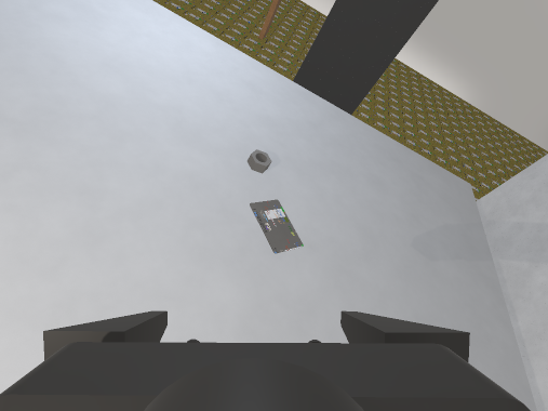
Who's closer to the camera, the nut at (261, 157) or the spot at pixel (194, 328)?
The spot at pixel (194, 328)

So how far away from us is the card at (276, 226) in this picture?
18.0 in

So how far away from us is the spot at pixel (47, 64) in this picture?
17.8 in

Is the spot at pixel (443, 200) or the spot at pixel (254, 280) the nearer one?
The spot at pixel (254, 280)

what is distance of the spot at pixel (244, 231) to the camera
16.8 in

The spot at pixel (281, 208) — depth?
19.1 in

